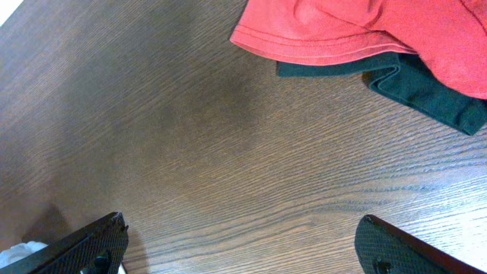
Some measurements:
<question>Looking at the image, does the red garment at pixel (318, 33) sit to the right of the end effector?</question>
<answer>yes</answer>
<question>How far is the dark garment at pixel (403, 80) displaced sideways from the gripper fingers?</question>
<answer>12.1 centimetres to the right</answer>
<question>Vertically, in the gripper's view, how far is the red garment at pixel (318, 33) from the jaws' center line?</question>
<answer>6.4 centimetres up</answer>
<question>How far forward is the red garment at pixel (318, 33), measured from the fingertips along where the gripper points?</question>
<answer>15.0 centimetres</answer>
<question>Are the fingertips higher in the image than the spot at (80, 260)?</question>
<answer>yes</answer>
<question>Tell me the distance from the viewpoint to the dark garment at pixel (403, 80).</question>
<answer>18.4 centimetres</answer>
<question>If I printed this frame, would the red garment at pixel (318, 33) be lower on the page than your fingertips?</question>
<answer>no</answer>
